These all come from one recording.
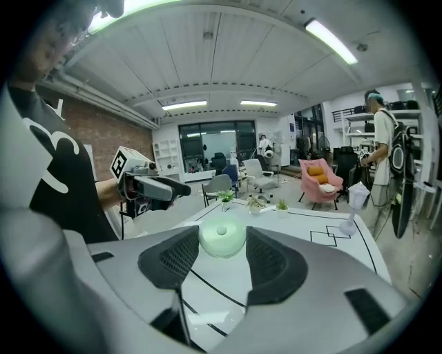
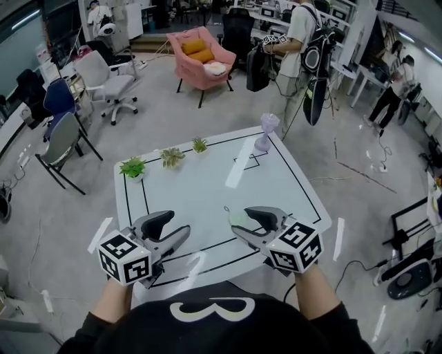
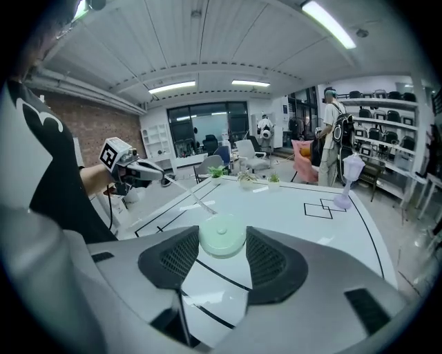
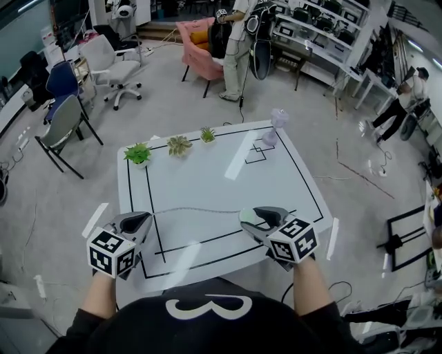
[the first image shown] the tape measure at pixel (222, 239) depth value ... 0.1 m
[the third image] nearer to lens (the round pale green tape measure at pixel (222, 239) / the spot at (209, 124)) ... the round pale green tape measure at pixel (222, 239)
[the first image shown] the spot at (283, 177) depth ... 3.6 m
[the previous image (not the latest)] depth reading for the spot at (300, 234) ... 0.2 m
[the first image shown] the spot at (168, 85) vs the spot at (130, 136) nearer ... the spot at (168, 85)
